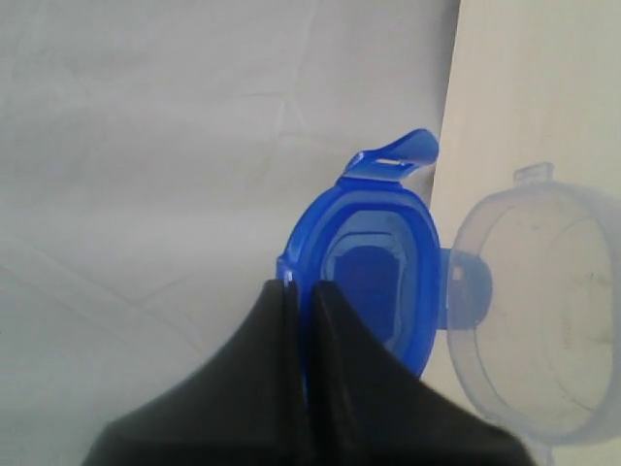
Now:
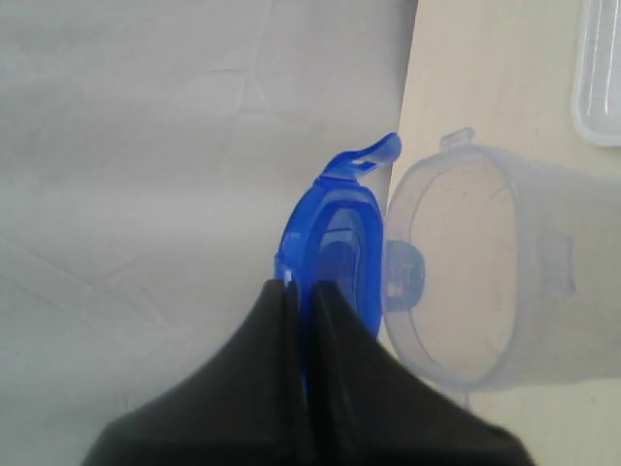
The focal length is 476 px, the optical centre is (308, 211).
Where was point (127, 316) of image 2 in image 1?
[166, 336]
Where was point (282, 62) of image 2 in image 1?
[321, 85]
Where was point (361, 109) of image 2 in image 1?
[399, 130]
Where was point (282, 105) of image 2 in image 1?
[320, 127]
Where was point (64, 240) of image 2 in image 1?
[107, 261]
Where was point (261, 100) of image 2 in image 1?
[299, 123]
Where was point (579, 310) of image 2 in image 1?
out of view
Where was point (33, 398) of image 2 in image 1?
[73, 418]
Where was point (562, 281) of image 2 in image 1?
out of view
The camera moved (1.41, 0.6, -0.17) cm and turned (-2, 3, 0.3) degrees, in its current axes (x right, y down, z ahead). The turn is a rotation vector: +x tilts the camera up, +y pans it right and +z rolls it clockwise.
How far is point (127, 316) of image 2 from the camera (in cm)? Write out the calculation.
In image 1: (166, 336)
Lens distortion: small
Without the rotation = (166, 336) rotated by (2, -3, -0.3) degrees = (140, 321)
Parallax in x = 140 - 127 = 13 px
Pixels from centre = 140 - 308 = -168 px
Depth = (focal length * move right - pixels from centre * move ahead) / parallax = (476 * 1.41 - (-168) * (-0.17)) / 13 = (671.16 - 28.56) / 13 = 642.6 / 13 = 49.4 cm
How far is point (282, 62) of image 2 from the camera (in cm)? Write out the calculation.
In image 1: (321, 85)
Lens distortion: small
Without the rotation = (321, 85) rotated by (2, -3, -0.3) degrees = (295, 67)
Parallax in x = 295 - 282 = 13 px
Pixels from centre = 295 - 308 = -13 px
Depth = (focal length * move right - pixels from centre * move ahead) / parallax = (476 * 1.41 - (-13) * (-0.17)) / 13 = (671.16 - 2.21) / 13 = 668.95 / 13 = 51.5 cm
